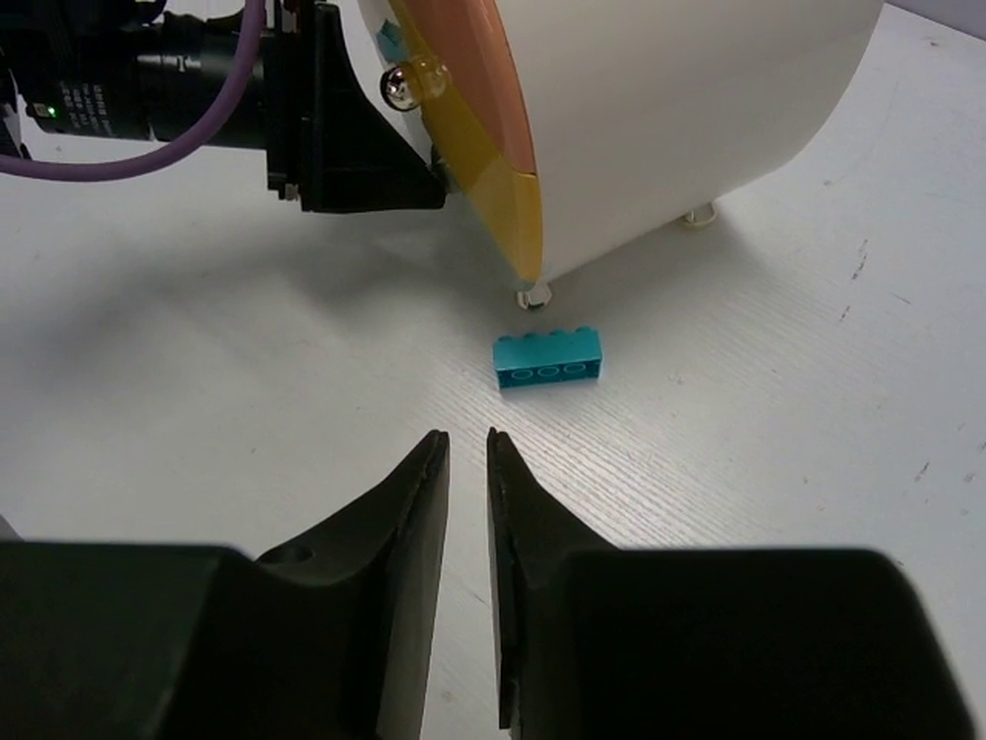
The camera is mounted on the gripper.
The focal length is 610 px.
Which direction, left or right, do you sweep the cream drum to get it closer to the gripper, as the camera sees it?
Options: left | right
left
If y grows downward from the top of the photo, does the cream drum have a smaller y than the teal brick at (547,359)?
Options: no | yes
yes
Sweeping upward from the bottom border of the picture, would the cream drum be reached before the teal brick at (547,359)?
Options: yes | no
no
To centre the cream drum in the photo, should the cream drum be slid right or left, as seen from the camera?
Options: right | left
left
